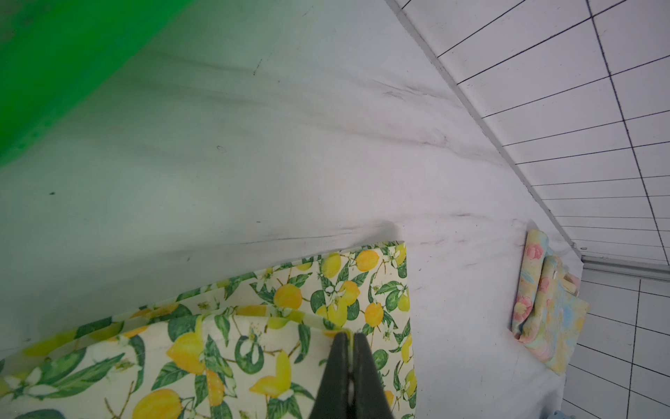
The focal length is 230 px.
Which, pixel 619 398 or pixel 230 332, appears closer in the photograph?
pixel 230 332

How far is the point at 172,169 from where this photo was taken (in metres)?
0.161

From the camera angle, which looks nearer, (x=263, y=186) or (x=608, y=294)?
(x=263, y=186)

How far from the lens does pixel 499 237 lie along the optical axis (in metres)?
0.385

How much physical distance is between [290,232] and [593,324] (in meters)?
0.828

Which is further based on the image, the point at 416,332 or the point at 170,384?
the point at 416,332

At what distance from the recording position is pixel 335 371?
73 mm

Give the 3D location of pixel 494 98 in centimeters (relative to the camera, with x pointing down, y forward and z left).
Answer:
(-15.5, 35.2, -22.1)

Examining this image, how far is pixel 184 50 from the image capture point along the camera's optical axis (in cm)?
16.2

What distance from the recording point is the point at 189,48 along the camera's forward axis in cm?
16.3

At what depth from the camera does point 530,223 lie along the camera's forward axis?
1.457 feet

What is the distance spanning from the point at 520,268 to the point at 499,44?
1.125 ft

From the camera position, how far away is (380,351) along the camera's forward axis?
9.59 inches

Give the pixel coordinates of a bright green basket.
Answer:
[54,54]

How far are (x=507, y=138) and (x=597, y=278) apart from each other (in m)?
0.540

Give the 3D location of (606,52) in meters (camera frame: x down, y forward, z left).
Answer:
(-0.163, 0.260, -0.287)

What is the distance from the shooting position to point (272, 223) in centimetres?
19.6

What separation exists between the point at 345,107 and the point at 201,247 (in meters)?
0.168
